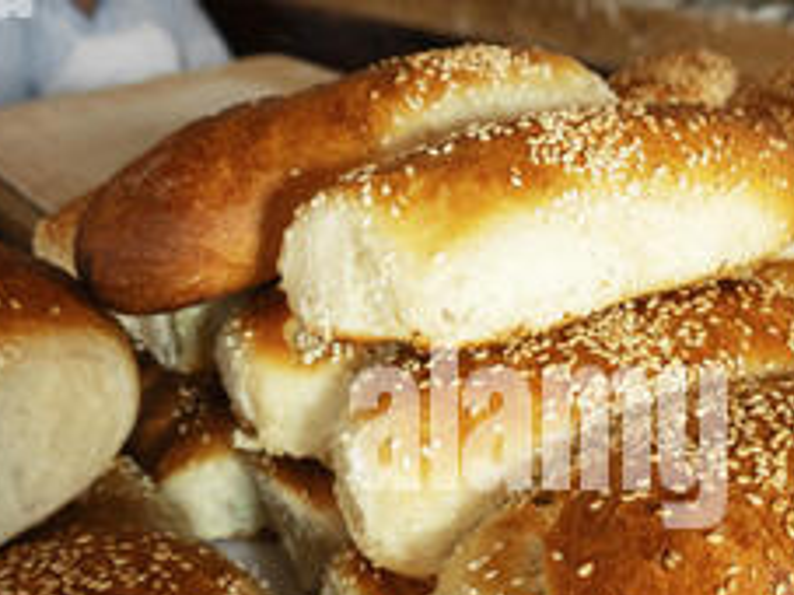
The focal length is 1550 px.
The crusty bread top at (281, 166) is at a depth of 44cm.
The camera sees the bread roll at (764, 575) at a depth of 37cm.
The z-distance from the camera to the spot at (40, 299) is 44cm.
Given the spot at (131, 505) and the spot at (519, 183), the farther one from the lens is the spot at (131, 505).
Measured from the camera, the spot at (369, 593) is 43cm away.
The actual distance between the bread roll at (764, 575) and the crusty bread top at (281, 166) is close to 18cm.
